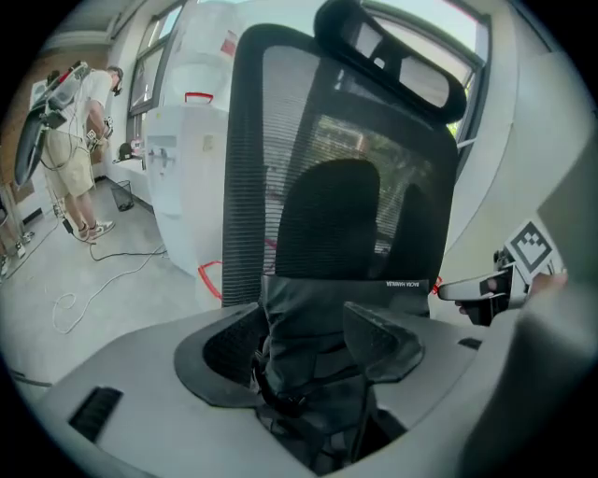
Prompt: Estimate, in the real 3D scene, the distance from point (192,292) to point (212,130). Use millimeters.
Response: approximately 717 millimeters

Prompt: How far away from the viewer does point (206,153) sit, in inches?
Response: approximately 16.9 inches

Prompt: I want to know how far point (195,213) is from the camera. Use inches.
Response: approximately 19.9 inches

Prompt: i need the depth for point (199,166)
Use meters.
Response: approximately 0.428 meters

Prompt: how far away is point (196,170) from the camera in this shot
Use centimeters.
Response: approximately 42.4 centimeters

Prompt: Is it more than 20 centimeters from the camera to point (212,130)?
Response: yes

